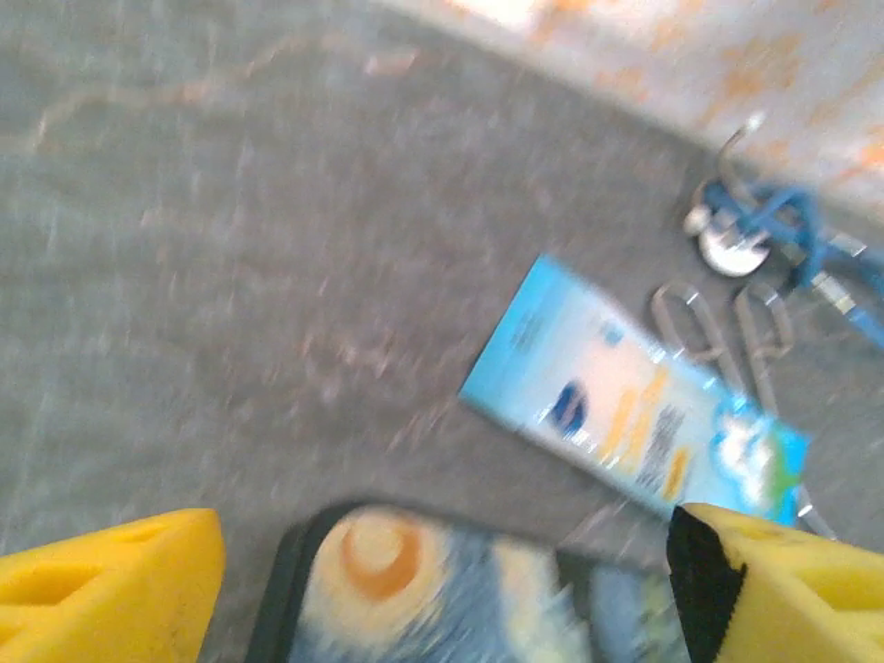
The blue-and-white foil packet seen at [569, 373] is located 17 centimetres from the end effector's fingertips.
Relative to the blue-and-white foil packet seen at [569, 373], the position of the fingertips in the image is lower.
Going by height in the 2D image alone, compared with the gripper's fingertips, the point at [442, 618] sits lower.
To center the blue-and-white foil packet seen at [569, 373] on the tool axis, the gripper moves 6 centimetres to the right and 6 centimetres down.
